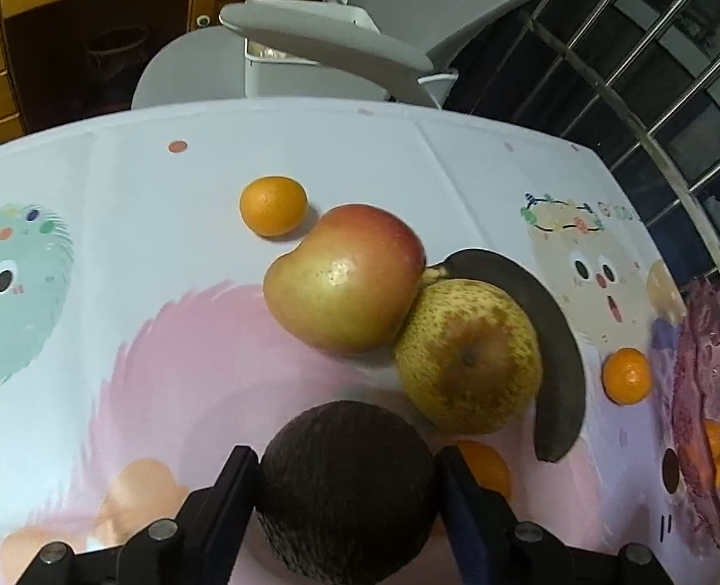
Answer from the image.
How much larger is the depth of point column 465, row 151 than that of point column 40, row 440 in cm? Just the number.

19.4

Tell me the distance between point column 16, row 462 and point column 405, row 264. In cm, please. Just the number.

19.2

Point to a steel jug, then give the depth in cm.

not in the image

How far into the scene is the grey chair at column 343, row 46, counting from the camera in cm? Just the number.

33.9

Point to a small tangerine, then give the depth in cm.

column 273, row 205, 18.9 cm

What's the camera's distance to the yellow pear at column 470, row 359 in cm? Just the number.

15.2

